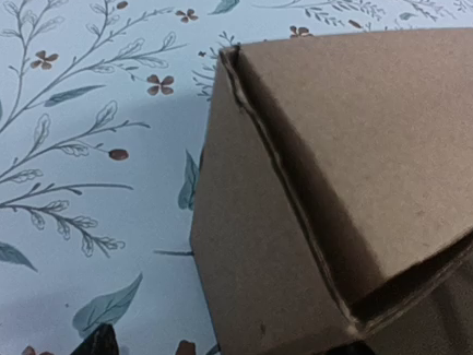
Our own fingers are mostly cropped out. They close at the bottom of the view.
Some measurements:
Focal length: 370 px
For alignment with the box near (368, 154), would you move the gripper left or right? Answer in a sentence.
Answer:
I'm going with right.
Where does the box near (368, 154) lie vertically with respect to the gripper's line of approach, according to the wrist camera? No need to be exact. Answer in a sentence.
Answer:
Shift 63 millimetres up to line up.
